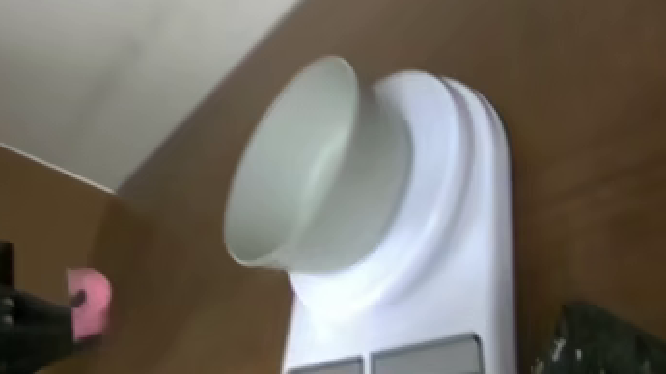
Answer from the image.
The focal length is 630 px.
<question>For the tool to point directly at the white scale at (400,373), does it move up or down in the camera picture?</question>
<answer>Needs to go down.</answer>
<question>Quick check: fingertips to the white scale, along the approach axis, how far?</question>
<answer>131 mm in the pointing direction.</answer>
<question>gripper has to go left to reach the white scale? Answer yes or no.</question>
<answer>No</answer>
